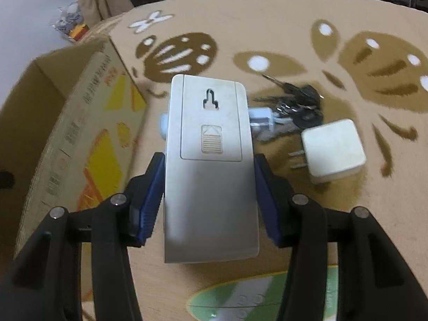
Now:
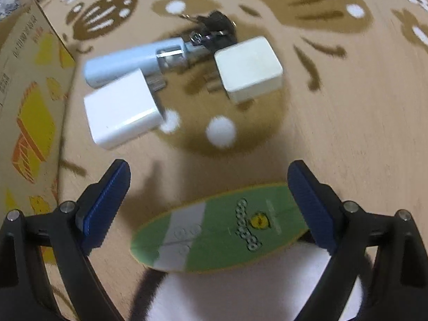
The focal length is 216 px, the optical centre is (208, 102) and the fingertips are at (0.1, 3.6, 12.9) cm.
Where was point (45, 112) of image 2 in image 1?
[113, 161]
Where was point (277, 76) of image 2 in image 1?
[359, 165]
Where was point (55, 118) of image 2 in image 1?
[122, 166]
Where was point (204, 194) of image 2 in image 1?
[272, 268]
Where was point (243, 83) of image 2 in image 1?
[328, 170]
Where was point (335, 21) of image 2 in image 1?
[409, 97]
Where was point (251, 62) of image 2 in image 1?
[337, 147]
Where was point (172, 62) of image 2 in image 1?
[258, 132]
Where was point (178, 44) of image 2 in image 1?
[267, 116]
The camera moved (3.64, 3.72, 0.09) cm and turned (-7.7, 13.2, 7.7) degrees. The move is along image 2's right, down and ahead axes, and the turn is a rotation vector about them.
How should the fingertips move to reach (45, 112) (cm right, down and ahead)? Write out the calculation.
Same point in image 1: (113, 161)
Lens distortion: too large to triangulate
Estimated depth ≈ 17.1 cm
Right of the camera ≈ -16.4 cm
Down from the camera ≈ 0.9 cm
Offset = (right, down, depth) - fingertips = (-16.4, 0.9, 17.1) - (0.1, 3.6, 12.9) = (-16.5, -2.7, 4.2) cm
Between the fingers? no
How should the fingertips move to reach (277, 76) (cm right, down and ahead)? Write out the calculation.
Same point in image 1: (359, 165)
Lens distortion: too large to triangulate
Estimated depth ≈ 16.9 cm
Right of the camera ≈ 5.6 cm
Down from the camera ≈ -2.1 cm
Offset = (right, down, depth) - fingertips = (5.6, -2.1, 16.9) - (0.1, 3.6, 12.9) = (5.5, -5.7, 4.0) cm
Between the fingers? no
